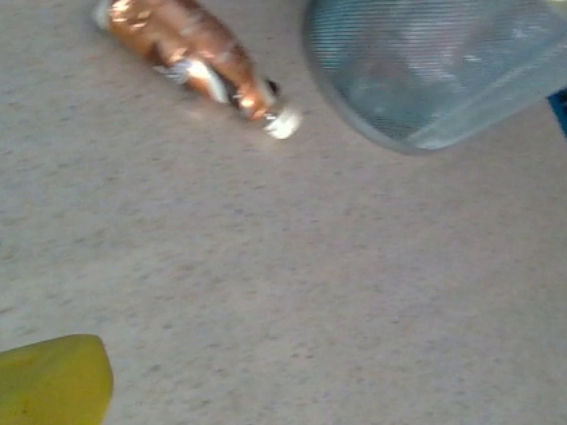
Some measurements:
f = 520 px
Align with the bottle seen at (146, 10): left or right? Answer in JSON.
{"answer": "left"}
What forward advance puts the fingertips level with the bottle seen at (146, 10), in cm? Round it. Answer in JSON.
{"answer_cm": 30}
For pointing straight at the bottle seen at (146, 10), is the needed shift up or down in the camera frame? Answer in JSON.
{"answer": "up"}
